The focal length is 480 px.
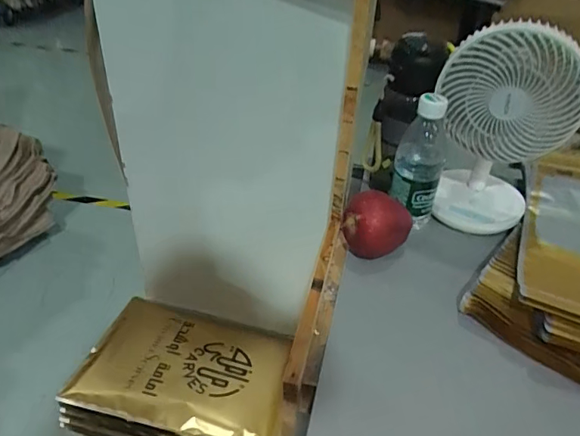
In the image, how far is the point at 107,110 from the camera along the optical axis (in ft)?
2.40

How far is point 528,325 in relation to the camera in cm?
48.6

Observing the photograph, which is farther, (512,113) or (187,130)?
(187,130)

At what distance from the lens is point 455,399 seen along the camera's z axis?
453 mm

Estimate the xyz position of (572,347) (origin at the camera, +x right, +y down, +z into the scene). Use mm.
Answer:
(266, 122, 449)

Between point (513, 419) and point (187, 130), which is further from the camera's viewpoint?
point (187, 130)

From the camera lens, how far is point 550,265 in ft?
1.77

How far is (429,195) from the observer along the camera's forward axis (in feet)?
2.02

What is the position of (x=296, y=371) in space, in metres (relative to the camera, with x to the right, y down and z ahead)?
(0.006, 0.147, 0.461)

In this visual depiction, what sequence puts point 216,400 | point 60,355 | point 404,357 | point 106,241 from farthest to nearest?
1. point 106,241
2. point 60,355
3. point 216,400
4. point 404,357

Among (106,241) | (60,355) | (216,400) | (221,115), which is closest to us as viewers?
(221,115)

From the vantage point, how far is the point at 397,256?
1.928 feet

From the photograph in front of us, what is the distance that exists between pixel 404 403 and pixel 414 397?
0.040 ft

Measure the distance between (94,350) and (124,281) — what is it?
66.8 centimetres

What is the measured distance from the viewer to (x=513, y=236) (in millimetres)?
603

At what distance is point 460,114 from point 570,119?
11.7 cm

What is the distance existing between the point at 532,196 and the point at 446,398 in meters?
0.34

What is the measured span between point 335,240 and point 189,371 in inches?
13.50

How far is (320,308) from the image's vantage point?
539mm

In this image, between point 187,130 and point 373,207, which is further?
point 187,130

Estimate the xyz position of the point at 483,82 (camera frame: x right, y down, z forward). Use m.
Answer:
(0.219, -0.152, 0.542)

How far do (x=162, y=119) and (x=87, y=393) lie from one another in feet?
1.40

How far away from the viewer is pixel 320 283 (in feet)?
1.82
